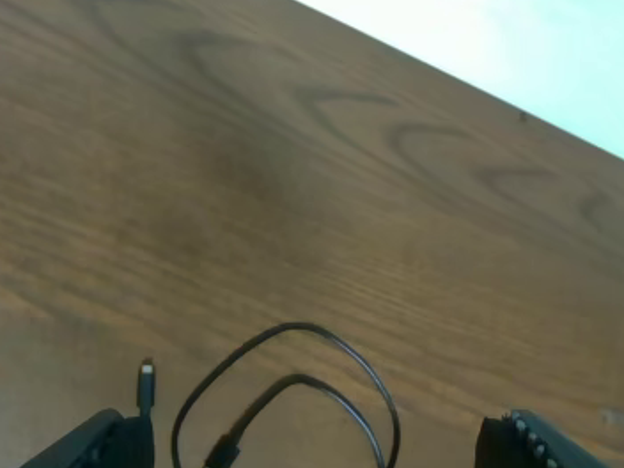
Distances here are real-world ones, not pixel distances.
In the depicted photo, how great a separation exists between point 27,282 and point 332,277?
221 millimetres

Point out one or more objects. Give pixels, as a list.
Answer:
- coiled black cable [286,332]

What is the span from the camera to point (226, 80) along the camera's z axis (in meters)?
0.487

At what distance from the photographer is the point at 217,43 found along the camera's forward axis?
49.6cm

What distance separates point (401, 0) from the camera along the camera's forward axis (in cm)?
53.0

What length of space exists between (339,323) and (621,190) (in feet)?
1.326

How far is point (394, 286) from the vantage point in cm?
48.6

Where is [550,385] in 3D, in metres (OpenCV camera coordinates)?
(0.217, 0.138, 0.518)

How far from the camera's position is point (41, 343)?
366 mm

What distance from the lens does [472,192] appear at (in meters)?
0.558

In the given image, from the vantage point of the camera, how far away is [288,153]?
0.489 metres

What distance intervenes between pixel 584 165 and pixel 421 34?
244mm

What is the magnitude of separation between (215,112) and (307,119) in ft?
0.271

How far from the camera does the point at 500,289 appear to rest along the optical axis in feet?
1.743

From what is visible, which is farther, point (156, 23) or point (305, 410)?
point (156, 23)

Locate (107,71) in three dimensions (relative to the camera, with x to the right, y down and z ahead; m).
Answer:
(-0.158, -0.125, 0.447)

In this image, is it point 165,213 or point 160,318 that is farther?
point 165,213

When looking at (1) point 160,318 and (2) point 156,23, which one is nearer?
(1) point 160,318
